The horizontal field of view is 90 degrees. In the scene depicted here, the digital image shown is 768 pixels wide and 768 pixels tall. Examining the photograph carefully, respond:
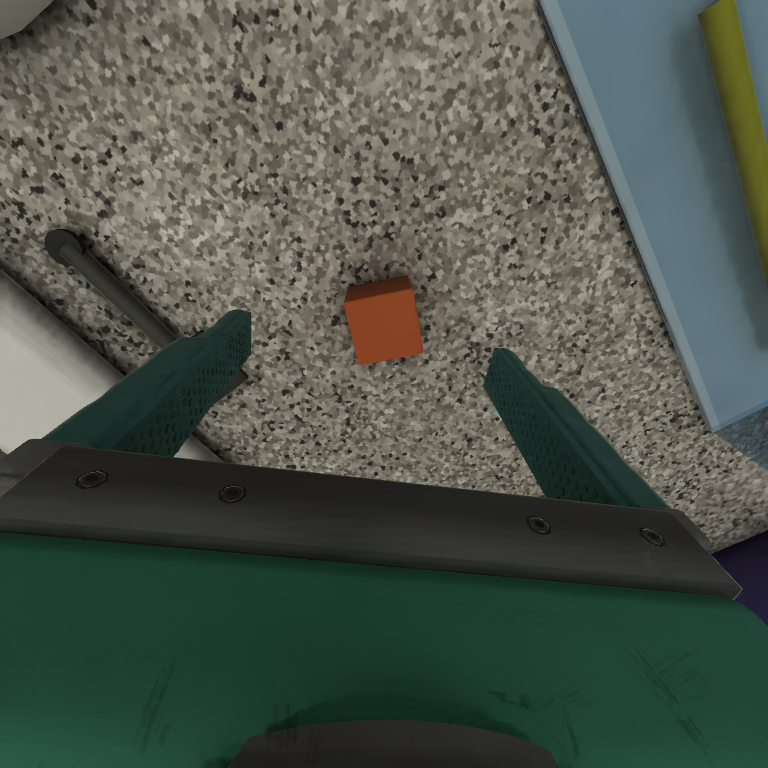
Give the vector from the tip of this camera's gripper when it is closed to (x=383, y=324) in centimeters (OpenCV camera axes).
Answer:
(0.5, -2.5, 6.9)

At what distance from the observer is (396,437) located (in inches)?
14.96

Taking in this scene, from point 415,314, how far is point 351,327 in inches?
1.84

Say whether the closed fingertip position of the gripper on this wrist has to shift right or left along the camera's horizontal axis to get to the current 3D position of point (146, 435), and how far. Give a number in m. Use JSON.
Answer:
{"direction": "left", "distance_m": 0.059}

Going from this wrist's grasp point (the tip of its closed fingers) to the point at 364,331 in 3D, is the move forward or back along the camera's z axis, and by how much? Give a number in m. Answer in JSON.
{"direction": "forward", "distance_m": 0.071}

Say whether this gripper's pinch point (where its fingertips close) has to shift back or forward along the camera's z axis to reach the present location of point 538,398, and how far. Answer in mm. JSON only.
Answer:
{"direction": "back", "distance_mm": 51}

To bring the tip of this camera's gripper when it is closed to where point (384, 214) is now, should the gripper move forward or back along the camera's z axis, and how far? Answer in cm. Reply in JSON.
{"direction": "forward", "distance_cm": 8.2}

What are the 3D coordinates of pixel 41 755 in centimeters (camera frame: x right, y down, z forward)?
(-3.3, 3.6, 3.7)

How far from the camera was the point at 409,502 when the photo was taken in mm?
75

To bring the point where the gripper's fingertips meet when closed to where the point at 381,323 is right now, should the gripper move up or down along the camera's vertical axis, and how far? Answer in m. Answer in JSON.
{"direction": "up", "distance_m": 0.025}

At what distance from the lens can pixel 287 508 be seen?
0.069 meters

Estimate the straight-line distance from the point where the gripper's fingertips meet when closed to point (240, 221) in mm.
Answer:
168

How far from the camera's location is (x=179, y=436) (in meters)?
0.129

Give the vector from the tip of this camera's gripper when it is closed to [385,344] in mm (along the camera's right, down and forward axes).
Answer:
(7, -11, 76)

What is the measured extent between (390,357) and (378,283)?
6.1cm

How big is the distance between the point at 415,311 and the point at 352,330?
4.7 centimetres

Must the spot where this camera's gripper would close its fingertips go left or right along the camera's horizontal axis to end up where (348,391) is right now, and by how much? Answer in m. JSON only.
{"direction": "left", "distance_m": 0.027}

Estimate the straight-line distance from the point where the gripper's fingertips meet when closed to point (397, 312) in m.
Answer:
0.074

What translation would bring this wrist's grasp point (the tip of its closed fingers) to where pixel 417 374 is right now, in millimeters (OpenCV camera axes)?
(36, 9, 142)

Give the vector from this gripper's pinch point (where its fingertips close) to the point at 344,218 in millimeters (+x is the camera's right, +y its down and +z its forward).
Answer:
(-24, -107, 83)
